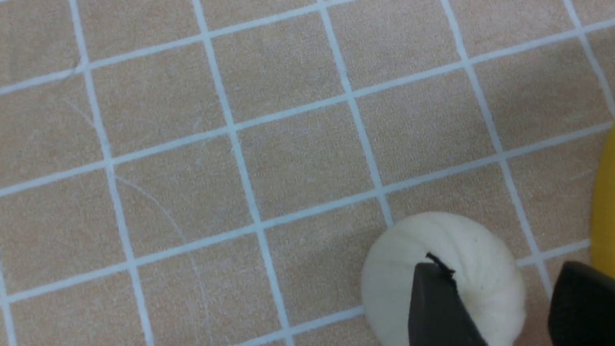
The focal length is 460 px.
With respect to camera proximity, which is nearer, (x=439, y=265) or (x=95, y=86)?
(x=439, y=265)

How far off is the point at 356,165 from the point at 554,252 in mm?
79

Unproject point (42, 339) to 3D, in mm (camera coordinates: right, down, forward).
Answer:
(-94, 59, 168)

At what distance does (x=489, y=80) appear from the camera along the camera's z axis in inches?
7.12

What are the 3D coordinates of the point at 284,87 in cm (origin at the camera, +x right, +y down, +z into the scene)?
(-0.9, -3.3, 18.2)

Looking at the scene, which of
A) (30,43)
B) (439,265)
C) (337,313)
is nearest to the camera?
(439,265)

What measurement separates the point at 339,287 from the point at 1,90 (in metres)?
0.151

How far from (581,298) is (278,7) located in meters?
0.147

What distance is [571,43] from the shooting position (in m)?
0.183

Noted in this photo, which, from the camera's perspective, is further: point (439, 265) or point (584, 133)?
point (584, 133)

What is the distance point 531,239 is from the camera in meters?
0.170

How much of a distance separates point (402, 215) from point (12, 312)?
5.75 inches

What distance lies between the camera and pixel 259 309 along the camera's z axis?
168 mm

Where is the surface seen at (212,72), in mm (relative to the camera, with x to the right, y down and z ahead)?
(-37, -39, 184)

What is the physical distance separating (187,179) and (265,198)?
3.0 centimetres

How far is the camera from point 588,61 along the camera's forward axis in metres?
0.182

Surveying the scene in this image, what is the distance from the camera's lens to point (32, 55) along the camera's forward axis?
18.7 cm

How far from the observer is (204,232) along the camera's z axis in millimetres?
173

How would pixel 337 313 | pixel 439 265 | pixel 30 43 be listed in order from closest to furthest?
pixel 439 265 → pixel 337 313 → pixel 30 43

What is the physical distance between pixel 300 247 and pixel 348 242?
0.058ft

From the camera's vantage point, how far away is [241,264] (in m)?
0.171

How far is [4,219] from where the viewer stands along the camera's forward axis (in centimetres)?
17.6
